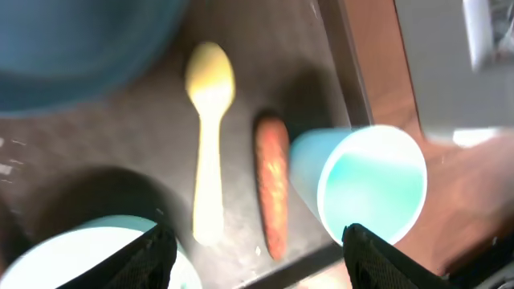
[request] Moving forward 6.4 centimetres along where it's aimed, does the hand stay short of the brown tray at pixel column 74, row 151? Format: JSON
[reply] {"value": true}
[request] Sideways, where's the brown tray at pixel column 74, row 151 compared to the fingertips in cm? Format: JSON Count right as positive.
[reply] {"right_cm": -13.4}
